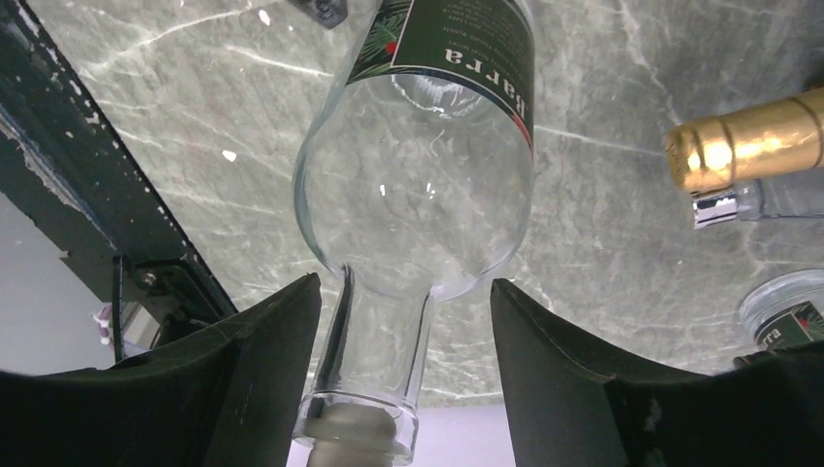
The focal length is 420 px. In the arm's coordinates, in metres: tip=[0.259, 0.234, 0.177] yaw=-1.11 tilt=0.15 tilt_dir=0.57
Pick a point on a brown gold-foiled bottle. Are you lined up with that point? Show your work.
Brown gold-foiled bottle: at (759, 141)
Where the gripper would land: (403, 284)
Offset right in the image ≈ 0.129 m
Offset up in the image ≈ 0.037 m
Image right, in the arm's axes = (cos(yaw), sin(yaw)) = (cos(-1.11), sin(-1.11)) = (0.445, -0.896)
Image up, in the arm's axes = (-sin(yaw), cos(yaw)) = (0.896, 0.445)
Move = offset right × image right + offset up × image up = 0.129 × (0.445, -0.896) + 0.037 × (0.896, 0.445) = (0.091, -0.099) m
Target = tip + move = (0.259, 0.234) + (0.091, -0.099) = (0.350, 0.135) m
Distance to move = √(0.091² + (-0.099)²) = 0.134 m
Lined up (within 0.02 m)? 0.134 ≥ 0.02, so no
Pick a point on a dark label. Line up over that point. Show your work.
Dark label: at (462, 41)
Where the gripper would land: (403, 284)
Offset right in the image ≈ 0.019 m
Offset up in the image ≈ 0.064 m
Image right, in the arm's axes = (cos(yaw), sin(yaw)) = (cos(-1.11), sin(-1.11)) = (0.445, -0.896)
Image up, in the arm's axes = (-sin(yaw), cos(yaw)) = (0.896, 0.445)
Move = offset right × image right + offset up × image up = 0.019 × (0.445, -0.896) + 0.064 × (0.896, 0.445) = (0.066, 0.011) m
Target = tip + move = (0.259, 0.234) + (0.066, 0.011) = (0.325, 0.245) m
Distance to move = √(0.066² + 0.011²) = 0.067 m
Already lined up (within 0.02 m)? 0.067 ≥ 0.02, so no
